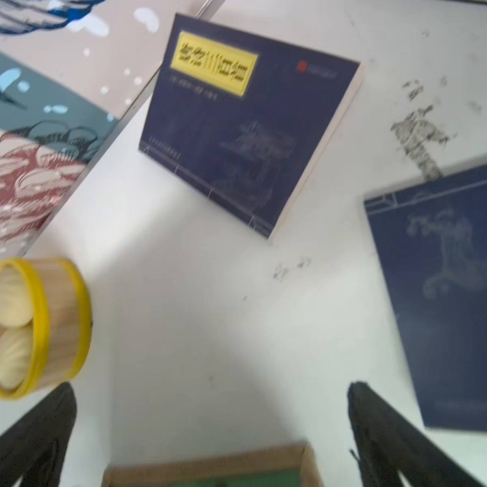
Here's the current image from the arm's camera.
> how far forward must the claw go to be level with the navy book located at [251, 97]
Give it in cm. Number only.
19.9
> How should I move — left/right, up/down — so the gripper aims at the navy book located at [251, 97]? Give it in cm. Number only. Count right and down as positive.
3.1, -8.6
